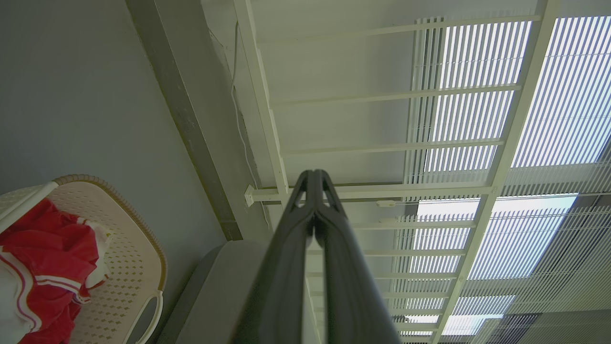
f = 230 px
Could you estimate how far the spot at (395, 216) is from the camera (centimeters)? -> 111.4
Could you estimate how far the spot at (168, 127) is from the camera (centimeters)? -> 66.6
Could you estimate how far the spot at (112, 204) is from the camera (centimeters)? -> 36.0
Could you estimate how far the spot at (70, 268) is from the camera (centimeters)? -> 33.3
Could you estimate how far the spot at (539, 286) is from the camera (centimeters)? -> 131.1
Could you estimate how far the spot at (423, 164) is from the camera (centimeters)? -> 96.7
